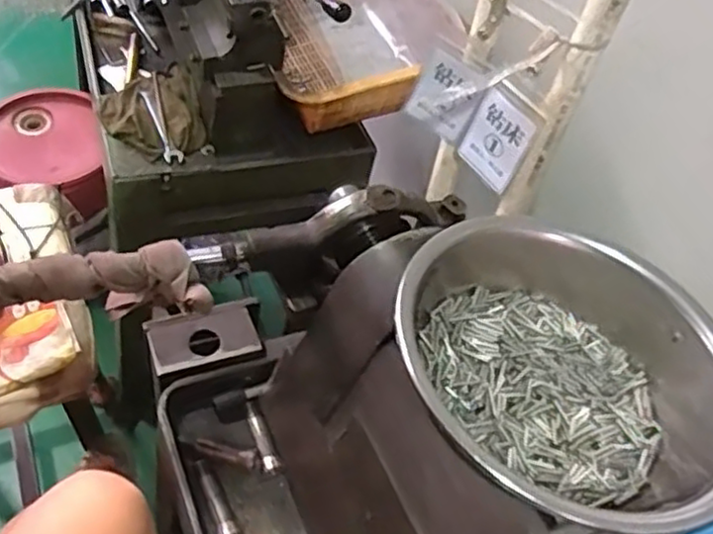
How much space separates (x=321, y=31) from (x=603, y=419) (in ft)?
2.762

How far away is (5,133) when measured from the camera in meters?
1.321

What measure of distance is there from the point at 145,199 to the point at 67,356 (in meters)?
0.262

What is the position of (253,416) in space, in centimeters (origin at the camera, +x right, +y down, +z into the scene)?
(-10.9, 14.8, 68.9)

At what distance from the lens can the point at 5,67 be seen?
198.6 centimetres

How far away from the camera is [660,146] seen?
0.891m

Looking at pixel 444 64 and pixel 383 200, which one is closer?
pixel 383 200

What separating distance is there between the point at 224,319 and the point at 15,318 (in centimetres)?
23.6

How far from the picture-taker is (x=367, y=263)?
51.1 centimetres

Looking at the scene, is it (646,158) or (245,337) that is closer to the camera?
(245,337)

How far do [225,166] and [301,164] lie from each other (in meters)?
0.106

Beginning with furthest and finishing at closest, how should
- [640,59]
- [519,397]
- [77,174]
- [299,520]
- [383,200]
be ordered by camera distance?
1. [77,174]
2. [640,59]
3. [299,520]
4. [383,200]
5. [519,397]

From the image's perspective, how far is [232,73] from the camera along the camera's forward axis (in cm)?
84.5

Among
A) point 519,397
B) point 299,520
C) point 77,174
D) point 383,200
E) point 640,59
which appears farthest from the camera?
point 77,174

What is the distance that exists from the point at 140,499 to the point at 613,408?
29.0 centimetres

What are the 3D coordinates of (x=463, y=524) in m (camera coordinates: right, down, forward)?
(0.058, 0.156, 0.466)

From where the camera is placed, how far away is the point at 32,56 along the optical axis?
2.019 meters

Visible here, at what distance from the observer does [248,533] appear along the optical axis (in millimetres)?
641

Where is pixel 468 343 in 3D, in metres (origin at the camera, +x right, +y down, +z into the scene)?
(0.063, 0.045, 0.457)

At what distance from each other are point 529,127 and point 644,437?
0.916 feet

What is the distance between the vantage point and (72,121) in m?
1.370

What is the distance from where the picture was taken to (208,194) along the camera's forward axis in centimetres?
90.3

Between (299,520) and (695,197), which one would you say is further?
(695,197)
